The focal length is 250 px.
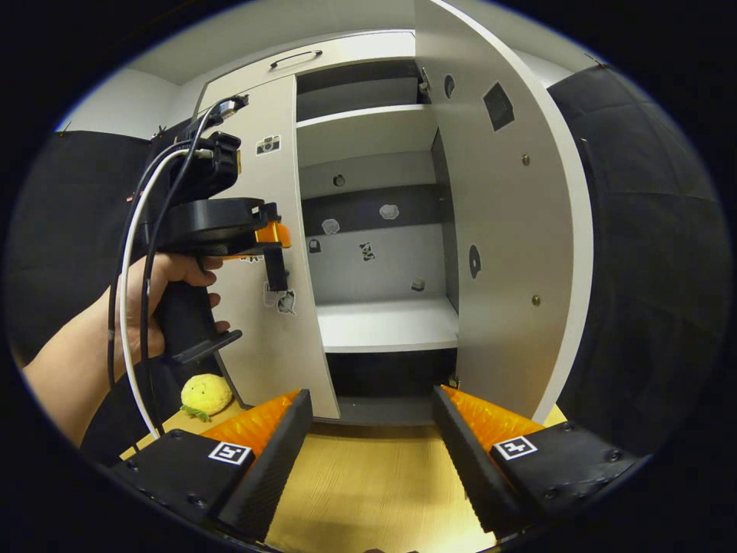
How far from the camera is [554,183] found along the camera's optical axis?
0.09 metres

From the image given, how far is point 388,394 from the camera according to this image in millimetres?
485

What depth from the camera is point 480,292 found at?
0.807 ft

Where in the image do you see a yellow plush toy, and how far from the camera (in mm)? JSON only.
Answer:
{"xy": [206, 394], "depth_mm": 474}

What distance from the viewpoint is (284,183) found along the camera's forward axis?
0.33 metres

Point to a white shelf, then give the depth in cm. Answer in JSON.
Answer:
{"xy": [385, 326], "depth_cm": 46.5}

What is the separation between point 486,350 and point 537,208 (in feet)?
0.58

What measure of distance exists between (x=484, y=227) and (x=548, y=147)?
0.14 m

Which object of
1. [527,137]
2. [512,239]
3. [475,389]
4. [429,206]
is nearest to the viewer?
[527,137]

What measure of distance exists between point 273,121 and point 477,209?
1.125ft

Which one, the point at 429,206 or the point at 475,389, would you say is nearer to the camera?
the point at 475,389

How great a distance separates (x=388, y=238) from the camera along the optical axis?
0.60 meters

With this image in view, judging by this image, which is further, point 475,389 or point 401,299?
point 401,299

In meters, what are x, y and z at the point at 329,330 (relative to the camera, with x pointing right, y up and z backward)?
(-0.077, -0.121, -0.471)

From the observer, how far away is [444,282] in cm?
60.7

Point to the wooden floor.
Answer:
(366, 491)

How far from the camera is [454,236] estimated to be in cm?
44.3

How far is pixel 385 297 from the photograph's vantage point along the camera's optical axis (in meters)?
0.64

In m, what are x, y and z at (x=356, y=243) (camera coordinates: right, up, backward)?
(-0.030, 0.094, -0.620)

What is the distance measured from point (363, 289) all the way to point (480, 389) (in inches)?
17.68
